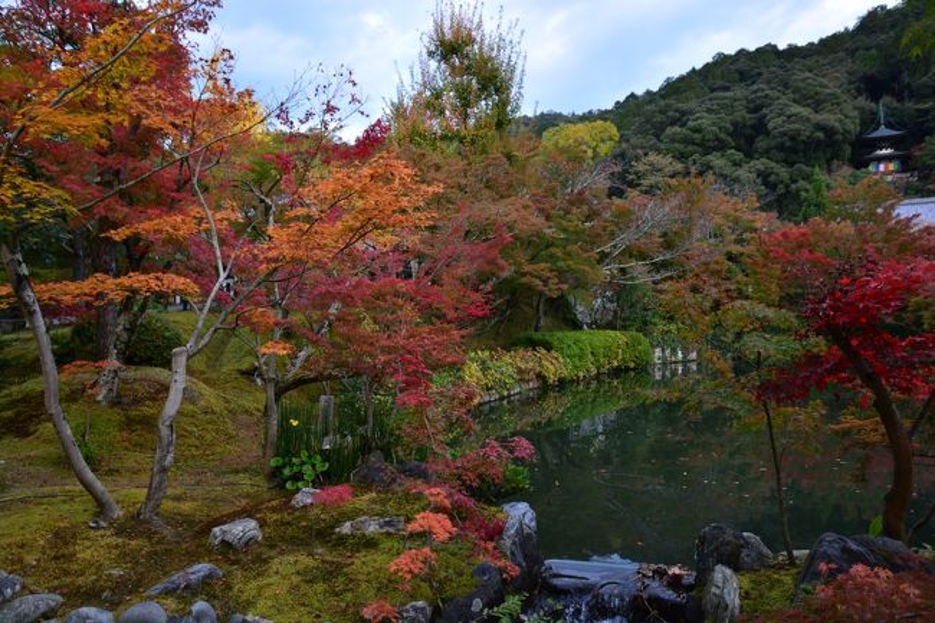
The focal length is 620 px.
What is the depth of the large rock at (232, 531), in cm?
443.0
